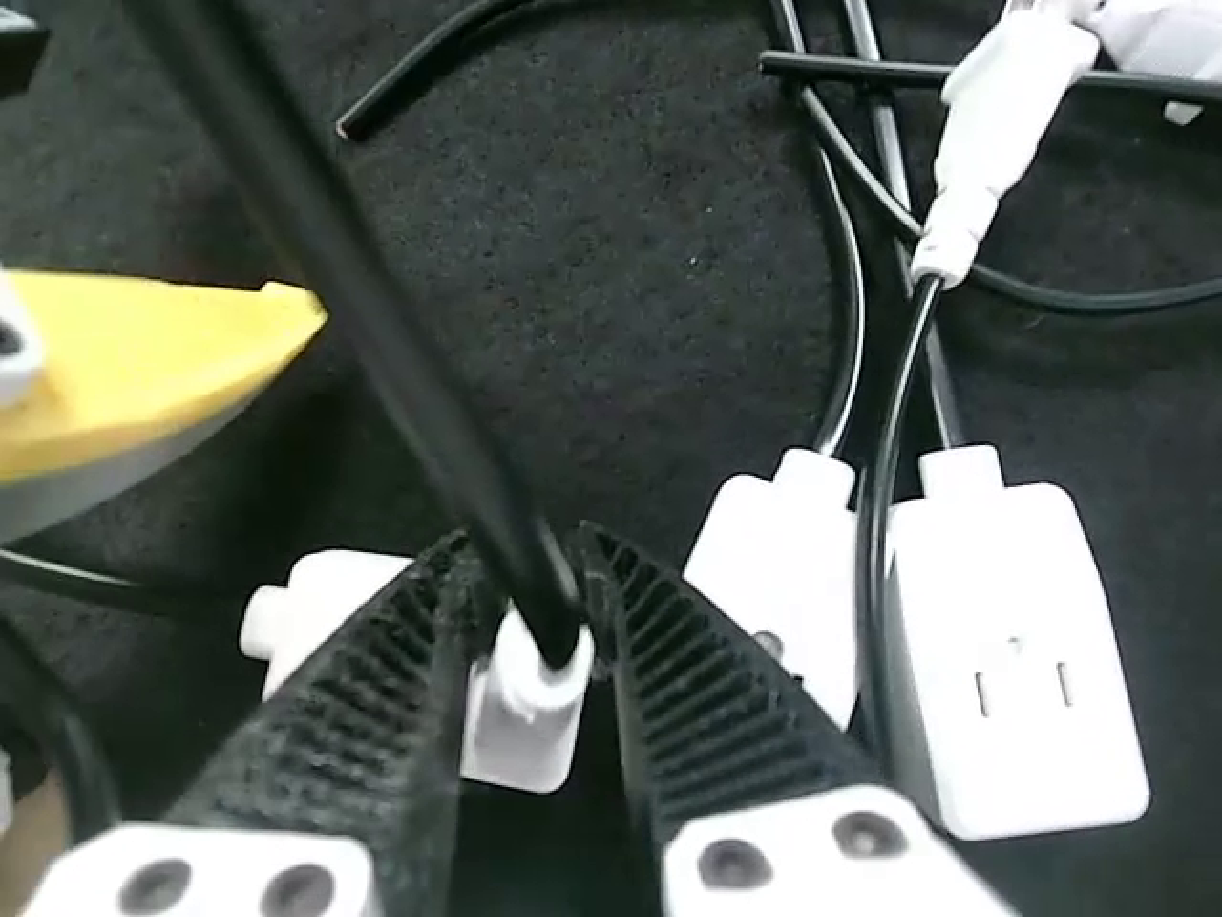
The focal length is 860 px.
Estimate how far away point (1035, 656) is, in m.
0.134
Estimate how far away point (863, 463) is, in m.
0.148
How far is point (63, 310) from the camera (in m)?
0.098
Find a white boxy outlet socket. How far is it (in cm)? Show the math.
Pixel: (1012, 648)
Edges: (967, 448), (1031, 832)
Size in the image = sqrt((1031 - 967)**2 + (832 - 448)**2) = 389 px
Actual size ~ 5.9 cm
Distance = focal length * actual size / size in the image = 860 * 5.9 / 389 = 13.0 cm
